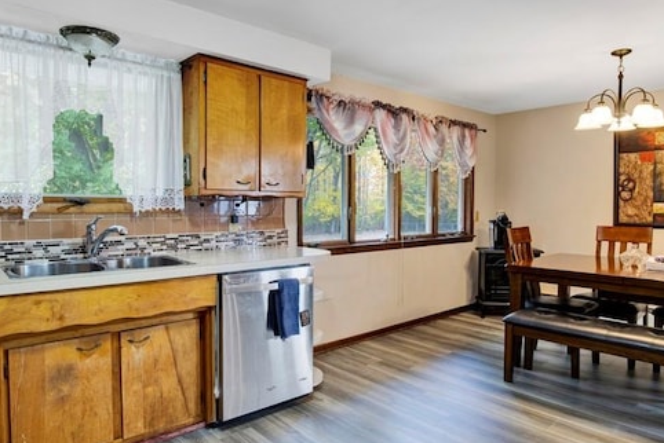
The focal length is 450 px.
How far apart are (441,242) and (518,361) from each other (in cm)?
165

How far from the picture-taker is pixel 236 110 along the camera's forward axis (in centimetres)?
287

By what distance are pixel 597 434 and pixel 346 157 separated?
260cm

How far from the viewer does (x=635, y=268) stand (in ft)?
10.4

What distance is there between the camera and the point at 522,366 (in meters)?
3.51

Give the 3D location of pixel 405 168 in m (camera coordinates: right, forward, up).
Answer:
(0.74, 4.52, 0.54)

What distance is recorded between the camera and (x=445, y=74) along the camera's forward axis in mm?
3960

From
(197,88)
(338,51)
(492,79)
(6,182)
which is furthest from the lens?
(492,79)

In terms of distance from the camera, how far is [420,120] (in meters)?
4.45

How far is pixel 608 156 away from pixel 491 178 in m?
1.27

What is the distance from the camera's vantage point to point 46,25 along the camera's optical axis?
2207 millimetres

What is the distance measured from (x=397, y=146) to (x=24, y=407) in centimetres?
339

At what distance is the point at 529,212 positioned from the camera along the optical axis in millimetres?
5364

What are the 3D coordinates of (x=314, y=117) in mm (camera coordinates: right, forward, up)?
(-142, 3583, 840)

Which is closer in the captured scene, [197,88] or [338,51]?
[197,88]

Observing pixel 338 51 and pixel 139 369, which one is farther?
pixel 338 51

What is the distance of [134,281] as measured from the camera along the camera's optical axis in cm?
218

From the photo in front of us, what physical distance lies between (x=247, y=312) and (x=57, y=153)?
142 centimetres

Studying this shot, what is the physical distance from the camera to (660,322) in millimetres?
3292

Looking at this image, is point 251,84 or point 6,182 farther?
point 251,84

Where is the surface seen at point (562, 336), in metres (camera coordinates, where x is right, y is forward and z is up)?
(1.49, 2.96, -0.74)

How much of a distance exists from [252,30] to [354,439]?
98.8 inches

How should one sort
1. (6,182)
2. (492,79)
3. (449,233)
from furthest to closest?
(449,233) → (492,79) → (6,182)
